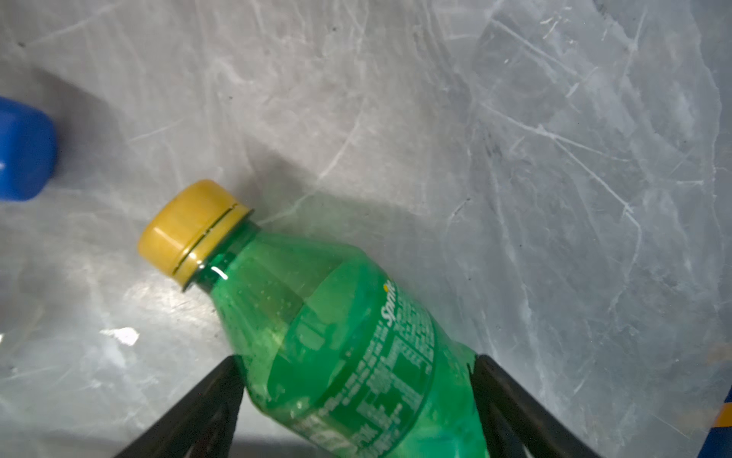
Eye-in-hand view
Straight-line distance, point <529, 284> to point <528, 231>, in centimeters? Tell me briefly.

The distance of point <529, 284> from point <528, 231> is about 3.2 centimeters.

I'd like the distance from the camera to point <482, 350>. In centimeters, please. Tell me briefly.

Point <482, 350> sits 15.9 centimeters from the camera.

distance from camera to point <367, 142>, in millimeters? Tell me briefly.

The distance from the camera to point <367, 142> is 126 millimeters.

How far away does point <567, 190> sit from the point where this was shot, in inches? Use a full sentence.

In this image, the depth of point <567, 190> is roughly 6.3 inches.

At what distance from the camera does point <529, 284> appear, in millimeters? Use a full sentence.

From where the picture was taken, point <529, 284> is about 162 millimeters away.

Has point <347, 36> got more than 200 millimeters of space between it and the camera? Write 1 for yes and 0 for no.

0

